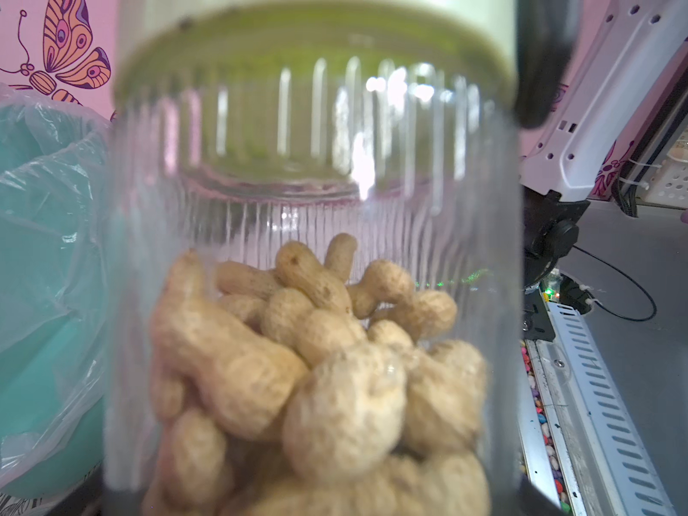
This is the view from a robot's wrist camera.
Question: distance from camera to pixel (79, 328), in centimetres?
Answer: 17.1 cm.

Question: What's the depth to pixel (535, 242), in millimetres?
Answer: 394 mm.

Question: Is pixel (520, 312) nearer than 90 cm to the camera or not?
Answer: Yes.

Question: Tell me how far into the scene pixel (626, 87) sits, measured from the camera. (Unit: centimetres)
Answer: 30.0 cm.

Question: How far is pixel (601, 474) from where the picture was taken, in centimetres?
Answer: 30.8 cm.

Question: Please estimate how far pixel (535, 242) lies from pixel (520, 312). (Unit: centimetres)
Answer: 8.9 cm.

